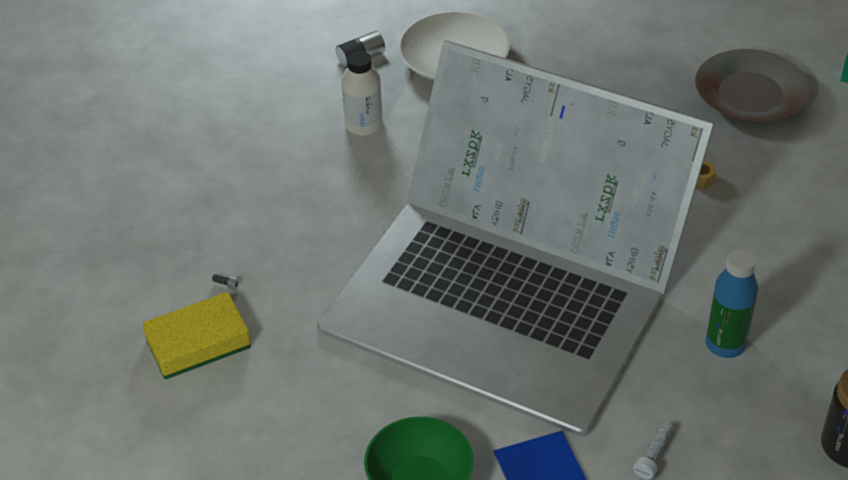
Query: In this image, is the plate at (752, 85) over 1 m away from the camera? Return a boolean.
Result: True
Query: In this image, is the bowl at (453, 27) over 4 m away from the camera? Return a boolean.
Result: False
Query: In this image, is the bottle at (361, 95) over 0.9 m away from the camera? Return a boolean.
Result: True
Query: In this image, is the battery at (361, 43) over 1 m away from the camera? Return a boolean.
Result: True
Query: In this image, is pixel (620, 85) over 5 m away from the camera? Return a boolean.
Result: False
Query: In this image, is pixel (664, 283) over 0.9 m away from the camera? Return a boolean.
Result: True
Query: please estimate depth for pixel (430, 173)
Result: 1.78 m
